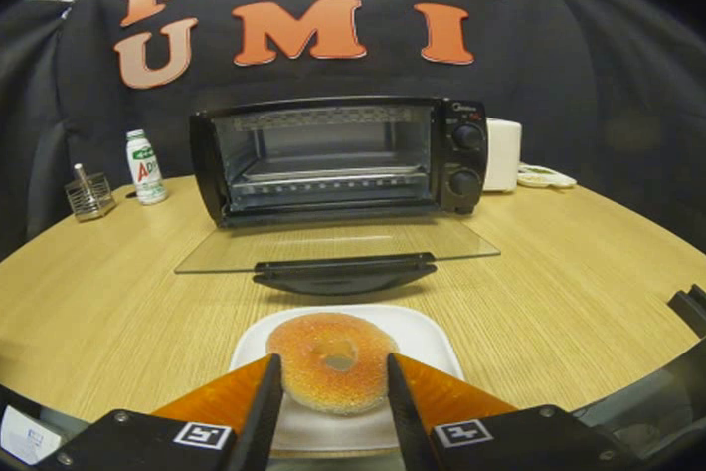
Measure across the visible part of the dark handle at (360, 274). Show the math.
True size ≈ 15.3 cm
Endpoints: (255, 282), (434, 270)
Size in pixels = √((434 − 255)² + (282 − 270)²) = 179 px
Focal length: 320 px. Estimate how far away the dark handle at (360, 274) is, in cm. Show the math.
Distance = focal length × true size ÷ size in pixels = 320 × 15.3 ÷ 179 = 27.4 cm
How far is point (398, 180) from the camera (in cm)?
41.4
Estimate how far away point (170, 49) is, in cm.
75.3
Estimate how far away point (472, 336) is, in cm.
22.0
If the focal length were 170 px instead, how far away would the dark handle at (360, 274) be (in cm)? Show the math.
Distance = focal length × true size ÷ size in pixels = 170 × 15.3 ÷ 179 = 14.5 cm
